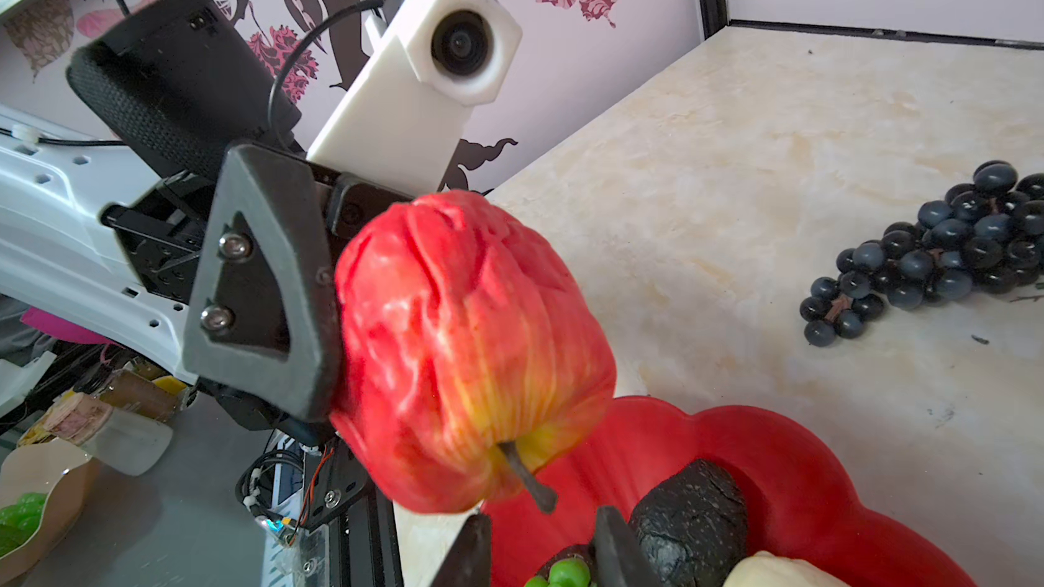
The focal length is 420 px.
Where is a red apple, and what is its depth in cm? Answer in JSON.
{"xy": [480, 364], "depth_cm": 7.3}
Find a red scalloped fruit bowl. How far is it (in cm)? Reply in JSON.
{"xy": [812, 522], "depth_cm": 21.5}
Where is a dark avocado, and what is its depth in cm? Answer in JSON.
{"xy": [687, 522], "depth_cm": 21.4}
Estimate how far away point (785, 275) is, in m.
0.35
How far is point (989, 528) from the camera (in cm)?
20.9
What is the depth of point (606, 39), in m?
0.68
